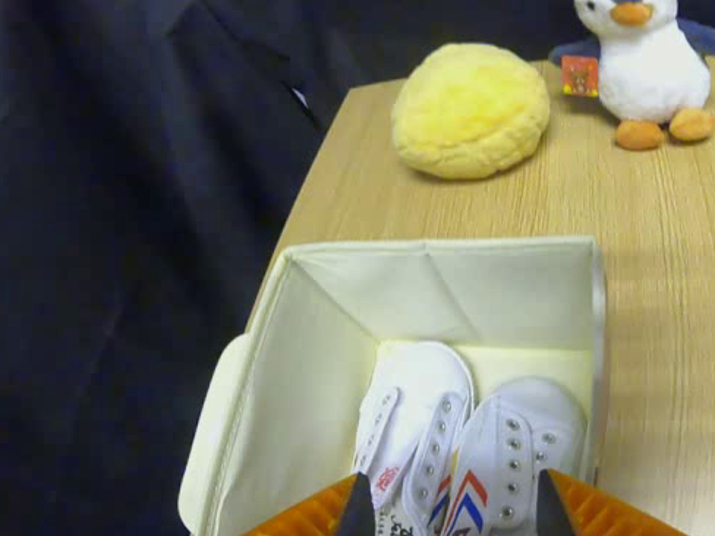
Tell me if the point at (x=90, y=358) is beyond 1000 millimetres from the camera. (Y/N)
N.

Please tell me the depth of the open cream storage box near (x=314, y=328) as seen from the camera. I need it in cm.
31.7 centimetres.

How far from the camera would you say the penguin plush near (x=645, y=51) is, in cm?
35.1 centimetres.

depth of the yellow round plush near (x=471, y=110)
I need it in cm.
41.6 centimetres.

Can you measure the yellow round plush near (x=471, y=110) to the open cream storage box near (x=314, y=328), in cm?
27.0 centimetres.

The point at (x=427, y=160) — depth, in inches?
18.1 inches.

